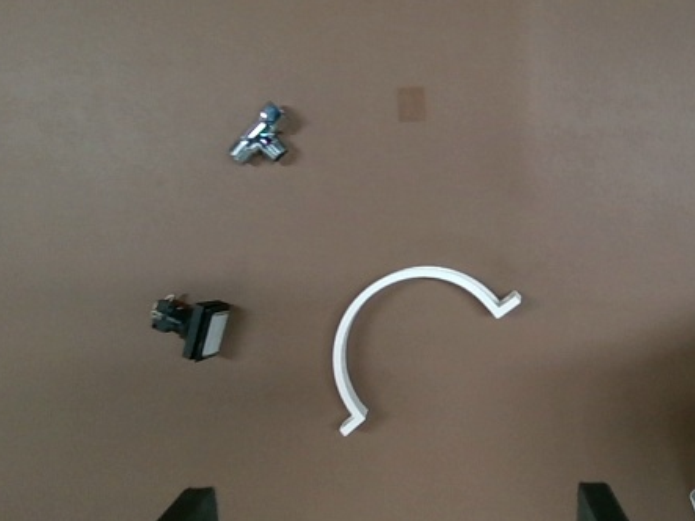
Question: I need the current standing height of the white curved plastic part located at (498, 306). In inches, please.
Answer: 0.8 inches.

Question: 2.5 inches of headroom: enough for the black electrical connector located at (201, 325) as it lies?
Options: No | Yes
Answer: Yes

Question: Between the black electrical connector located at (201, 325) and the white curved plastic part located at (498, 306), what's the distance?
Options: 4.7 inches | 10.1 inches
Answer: 10.1 inches

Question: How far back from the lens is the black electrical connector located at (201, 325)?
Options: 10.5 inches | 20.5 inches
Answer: 20.5 inches

